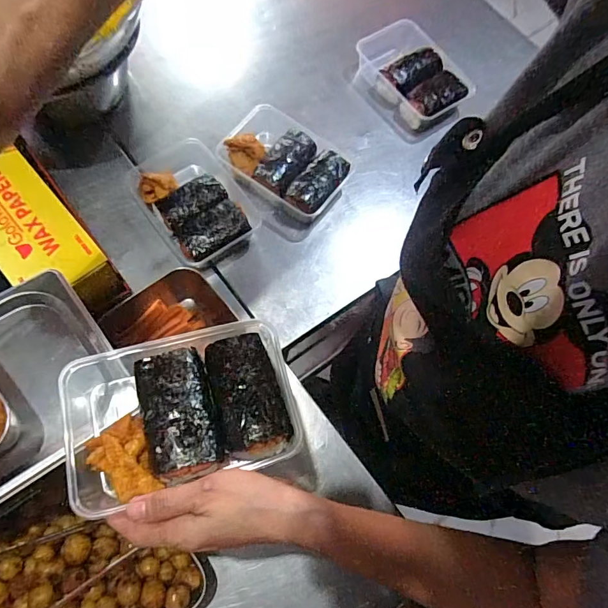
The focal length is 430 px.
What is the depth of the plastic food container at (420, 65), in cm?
66.3
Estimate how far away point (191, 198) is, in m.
0.563
